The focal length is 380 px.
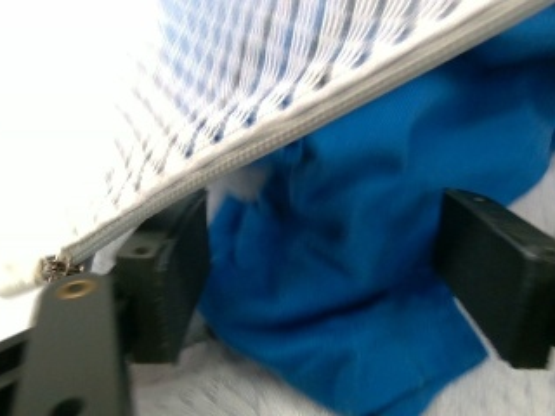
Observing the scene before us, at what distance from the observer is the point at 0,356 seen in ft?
0.201

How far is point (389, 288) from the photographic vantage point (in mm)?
95

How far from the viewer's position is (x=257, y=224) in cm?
9.9

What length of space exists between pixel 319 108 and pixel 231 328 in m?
0.056

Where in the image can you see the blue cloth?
[370, 226]

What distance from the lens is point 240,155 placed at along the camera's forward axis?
2.84 inches

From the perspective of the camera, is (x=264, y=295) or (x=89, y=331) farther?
(x=264, y=295)

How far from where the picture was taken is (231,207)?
10.4cm

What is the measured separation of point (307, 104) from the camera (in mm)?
68

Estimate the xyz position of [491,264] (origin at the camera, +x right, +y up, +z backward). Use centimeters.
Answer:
(4.2, -1.1, -7.2)

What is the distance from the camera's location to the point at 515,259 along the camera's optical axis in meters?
0.065

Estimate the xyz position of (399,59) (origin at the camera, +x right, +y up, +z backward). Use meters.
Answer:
(0.021, 0.025, -0.063)

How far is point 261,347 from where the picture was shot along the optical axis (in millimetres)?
88

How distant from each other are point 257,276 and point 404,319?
0.038 metres

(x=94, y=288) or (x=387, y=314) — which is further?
(x=387, y=314)

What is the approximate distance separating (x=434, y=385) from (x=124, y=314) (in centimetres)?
6.9
